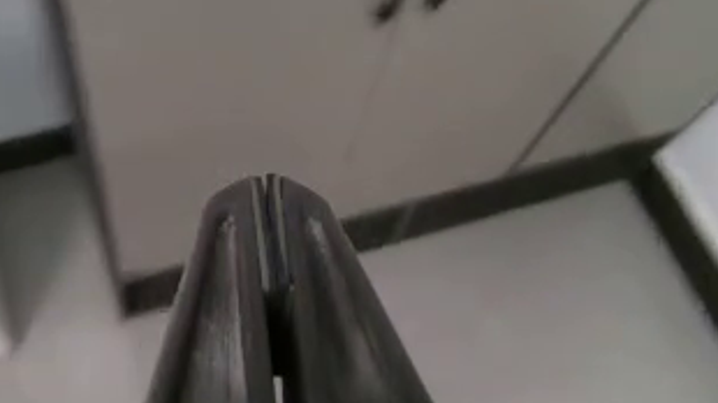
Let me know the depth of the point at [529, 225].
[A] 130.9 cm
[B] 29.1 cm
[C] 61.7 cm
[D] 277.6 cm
A
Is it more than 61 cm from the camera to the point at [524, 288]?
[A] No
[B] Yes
B
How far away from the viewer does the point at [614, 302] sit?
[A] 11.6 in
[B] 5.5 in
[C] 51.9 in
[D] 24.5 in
C
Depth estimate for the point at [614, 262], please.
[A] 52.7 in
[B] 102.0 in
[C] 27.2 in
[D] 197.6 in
A
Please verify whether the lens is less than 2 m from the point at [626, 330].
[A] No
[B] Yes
B
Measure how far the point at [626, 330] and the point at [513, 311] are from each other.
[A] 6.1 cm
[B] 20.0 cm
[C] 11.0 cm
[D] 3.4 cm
B
